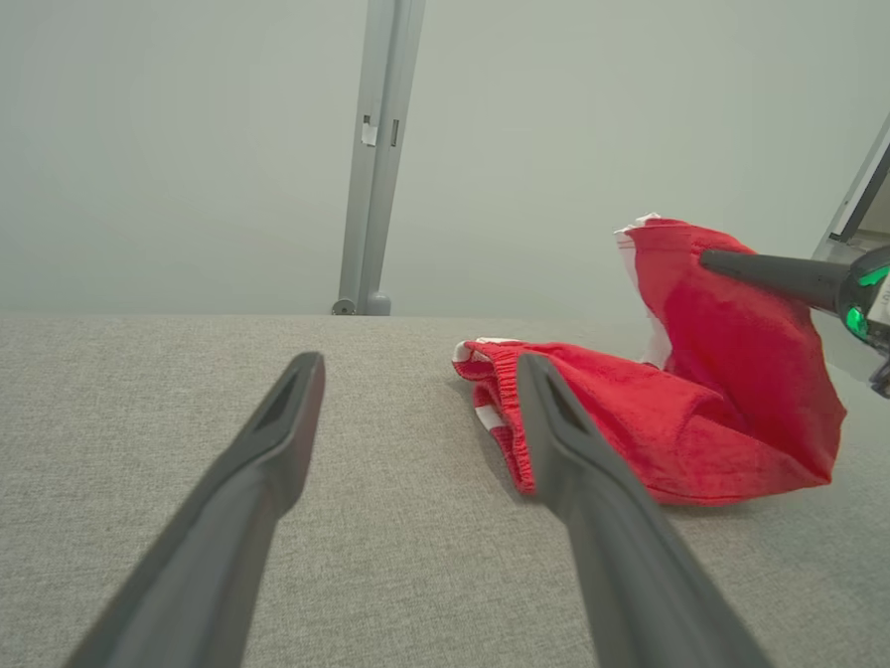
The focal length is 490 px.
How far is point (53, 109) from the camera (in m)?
0.536
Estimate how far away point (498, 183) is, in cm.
75.2
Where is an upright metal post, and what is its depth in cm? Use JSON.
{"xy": [375, 150], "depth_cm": 67.5}
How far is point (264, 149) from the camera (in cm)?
62.4
